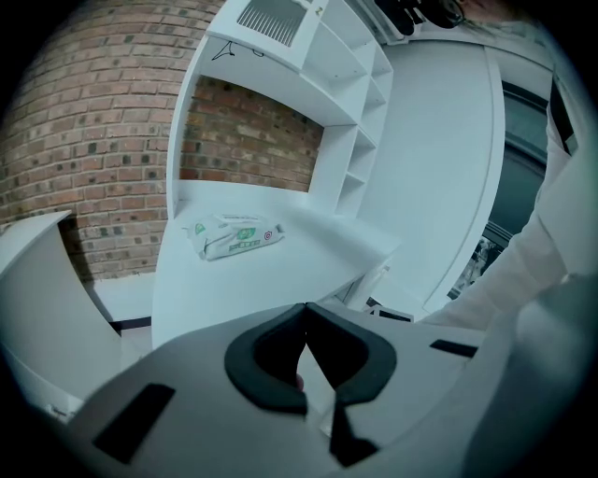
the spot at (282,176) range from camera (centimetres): 78.1
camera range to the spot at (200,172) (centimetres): 50.4
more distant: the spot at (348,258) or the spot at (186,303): spot at (348,258)
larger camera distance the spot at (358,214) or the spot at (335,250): spot at (358,214)
